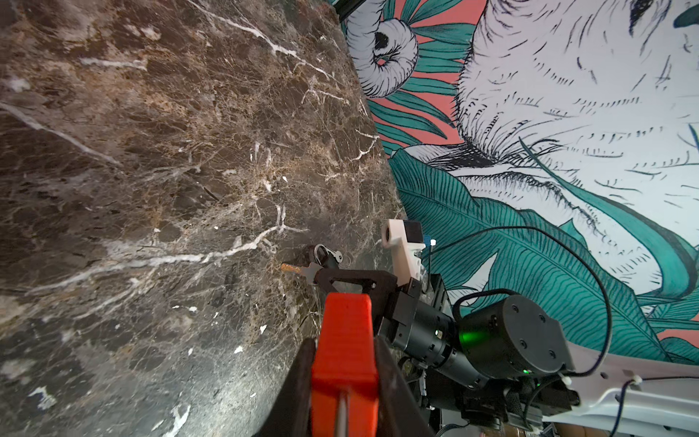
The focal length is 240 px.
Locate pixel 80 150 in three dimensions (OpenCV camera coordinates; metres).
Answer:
(-0.178, -0.038, 0.167)

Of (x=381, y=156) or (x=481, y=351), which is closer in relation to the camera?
(x=481, y=351)

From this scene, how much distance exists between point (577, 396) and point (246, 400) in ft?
1.02

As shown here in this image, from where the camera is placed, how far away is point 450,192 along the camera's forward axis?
643 millimetres

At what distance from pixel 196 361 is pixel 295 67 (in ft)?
1.25

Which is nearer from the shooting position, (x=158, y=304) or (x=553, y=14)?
(x=158, y=304)

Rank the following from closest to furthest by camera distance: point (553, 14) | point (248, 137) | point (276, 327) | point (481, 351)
point (481, 351) < point (276, 327) < point (248, 137) < point (553, 14)

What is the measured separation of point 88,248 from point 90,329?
0.05 metres

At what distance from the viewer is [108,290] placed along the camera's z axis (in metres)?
0.16

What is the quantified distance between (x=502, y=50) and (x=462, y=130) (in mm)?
160

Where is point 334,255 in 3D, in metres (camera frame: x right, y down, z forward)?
(-0.012, 0.060, 0.354)

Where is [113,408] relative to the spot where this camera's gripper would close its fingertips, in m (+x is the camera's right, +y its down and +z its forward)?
(-0.140, 0.063, 0.057)

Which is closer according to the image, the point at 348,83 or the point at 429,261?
the point at 348,83

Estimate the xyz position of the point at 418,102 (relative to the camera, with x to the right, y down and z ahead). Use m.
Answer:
(0.193, -0.256, 0.620)

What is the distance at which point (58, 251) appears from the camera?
14.8 cm

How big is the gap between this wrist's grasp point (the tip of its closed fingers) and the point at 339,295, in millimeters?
23

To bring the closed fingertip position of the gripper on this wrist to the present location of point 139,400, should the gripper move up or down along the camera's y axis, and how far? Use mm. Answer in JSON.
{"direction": "down", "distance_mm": 66}

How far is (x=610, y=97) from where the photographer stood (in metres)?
0.46

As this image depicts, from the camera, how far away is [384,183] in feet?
1.85

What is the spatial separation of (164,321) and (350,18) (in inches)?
28.81

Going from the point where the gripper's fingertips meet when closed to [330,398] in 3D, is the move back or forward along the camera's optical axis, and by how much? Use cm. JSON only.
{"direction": "back", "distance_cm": 2.0}

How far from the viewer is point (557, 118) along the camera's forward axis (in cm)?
49.9

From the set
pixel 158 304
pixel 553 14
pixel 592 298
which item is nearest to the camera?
pixel 158 304

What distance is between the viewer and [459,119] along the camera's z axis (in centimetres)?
58.6

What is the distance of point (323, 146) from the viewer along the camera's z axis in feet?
1.31

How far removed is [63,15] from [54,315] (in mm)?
195

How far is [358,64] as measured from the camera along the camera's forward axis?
669mm
